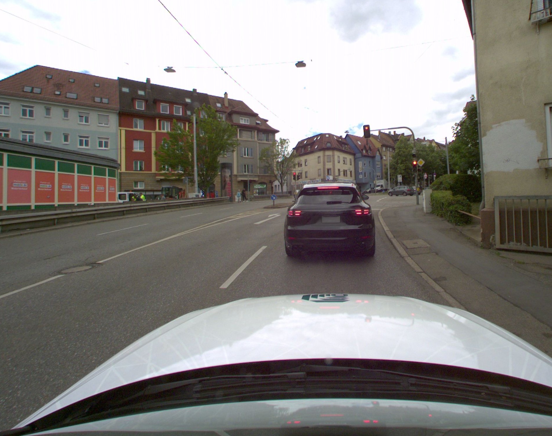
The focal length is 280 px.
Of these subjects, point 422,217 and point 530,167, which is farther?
point 422,217

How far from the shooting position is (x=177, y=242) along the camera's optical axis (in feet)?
29.4

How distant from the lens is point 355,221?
215 inches

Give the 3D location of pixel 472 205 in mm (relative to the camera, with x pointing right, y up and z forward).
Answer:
(6321, 348, 8223)

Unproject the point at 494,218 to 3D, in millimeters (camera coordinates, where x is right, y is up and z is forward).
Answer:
(4676, -38, 5397)

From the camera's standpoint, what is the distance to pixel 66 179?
16.9 m

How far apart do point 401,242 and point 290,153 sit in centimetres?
4396

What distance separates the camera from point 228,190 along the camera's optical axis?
35447 mm

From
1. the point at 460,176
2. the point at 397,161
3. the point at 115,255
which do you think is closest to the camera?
the point at 115,255

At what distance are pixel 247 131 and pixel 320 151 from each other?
20912mm

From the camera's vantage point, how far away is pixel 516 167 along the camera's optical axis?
5.17 metres

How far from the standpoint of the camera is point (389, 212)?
1378cm

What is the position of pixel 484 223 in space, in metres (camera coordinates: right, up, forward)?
(4.59, -0.15, 5.61)

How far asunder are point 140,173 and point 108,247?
4311 cm

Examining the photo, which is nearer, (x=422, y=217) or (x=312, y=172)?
(x=422, y=217)

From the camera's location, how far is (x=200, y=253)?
23.7 ft

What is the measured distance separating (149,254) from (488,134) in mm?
8298

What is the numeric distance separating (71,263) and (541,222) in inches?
384

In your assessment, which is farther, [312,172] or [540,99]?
[312,172]

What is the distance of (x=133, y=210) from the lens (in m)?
19.2

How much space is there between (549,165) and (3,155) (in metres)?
19.1

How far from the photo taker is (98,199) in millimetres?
19233

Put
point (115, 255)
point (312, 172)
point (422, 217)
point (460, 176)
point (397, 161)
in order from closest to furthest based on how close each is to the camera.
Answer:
point (115, 255)
point (422, 217)
point (460, 176)
point (397, 161)
point (312, 172)
